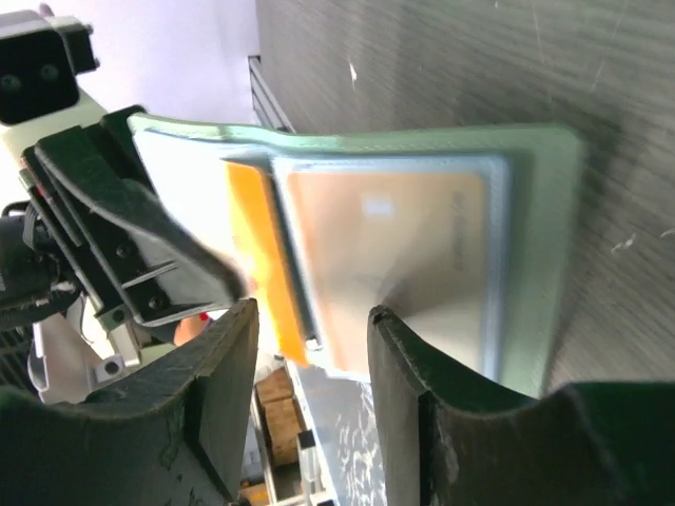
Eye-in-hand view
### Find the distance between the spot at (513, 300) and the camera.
It's about 12.4 centimetres away.

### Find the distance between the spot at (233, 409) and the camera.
It's about 10.4 centimetres away.

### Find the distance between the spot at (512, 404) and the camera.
It's about 7.4 centimetres away.

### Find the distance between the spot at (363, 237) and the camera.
It's about 13.6 centimetres away.

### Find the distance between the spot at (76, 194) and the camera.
It's about 19.8 centimetres away.

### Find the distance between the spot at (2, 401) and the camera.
It's about 3.3 centimetres away.

